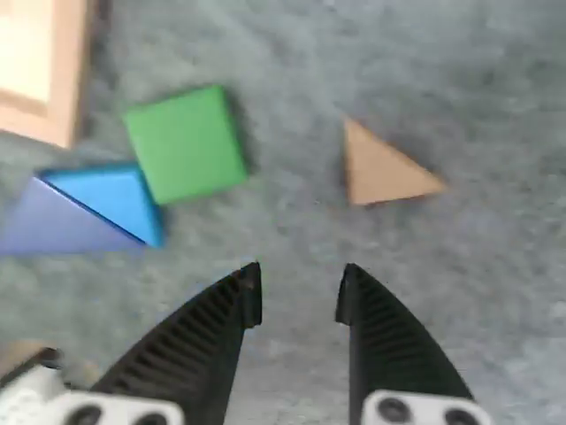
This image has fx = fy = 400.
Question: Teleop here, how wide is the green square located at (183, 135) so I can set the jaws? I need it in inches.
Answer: Roughly 1.4 in.

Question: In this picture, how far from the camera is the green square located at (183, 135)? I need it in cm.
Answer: Around 13.8 cm.

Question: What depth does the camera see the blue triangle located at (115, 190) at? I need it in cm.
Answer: That's 15.0 cm.

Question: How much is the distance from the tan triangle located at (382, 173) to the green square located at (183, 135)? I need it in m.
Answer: The distance is about 0.071 m.

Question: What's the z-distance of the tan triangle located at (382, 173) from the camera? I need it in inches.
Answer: Its depth is about 5.6 in.

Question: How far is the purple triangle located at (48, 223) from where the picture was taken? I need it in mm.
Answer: 157 mm or so.

